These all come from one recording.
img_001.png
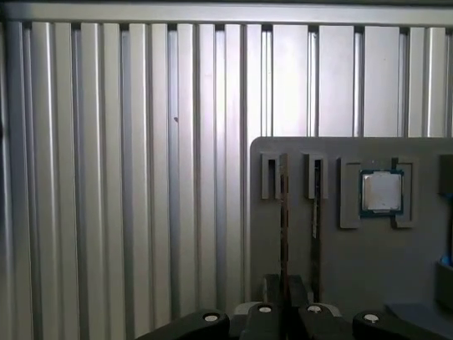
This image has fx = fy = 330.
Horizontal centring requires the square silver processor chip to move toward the left.
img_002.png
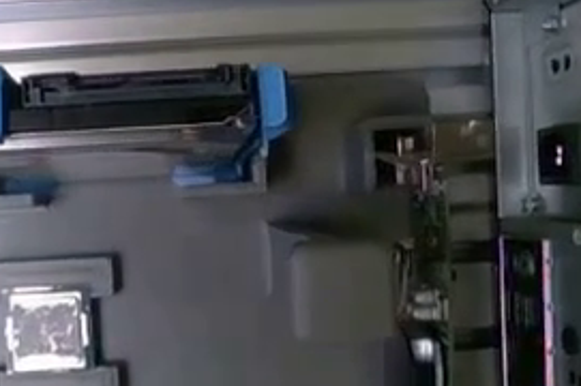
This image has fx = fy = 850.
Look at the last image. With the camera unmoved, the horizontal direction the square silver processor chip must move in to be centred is right.
